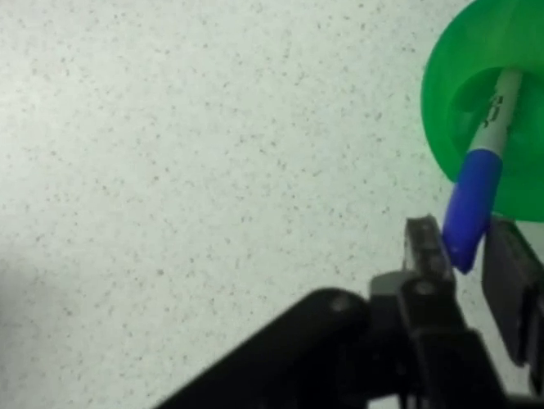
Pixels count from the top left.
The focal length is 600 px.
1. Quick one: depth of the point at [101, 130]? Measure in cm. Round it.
30 cm.
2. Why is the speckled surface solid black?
It is not black; it is whitish.
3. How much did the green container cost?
The price of the green container cannot be determined from the photo.
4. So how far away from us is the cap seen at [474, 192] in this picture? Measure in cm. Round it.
17 cm.
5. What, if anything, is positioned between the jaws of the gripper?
The capped end of a marker is between the jaws of the gripper.
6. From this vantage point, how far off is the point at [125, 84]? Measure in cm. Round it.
29 cm.
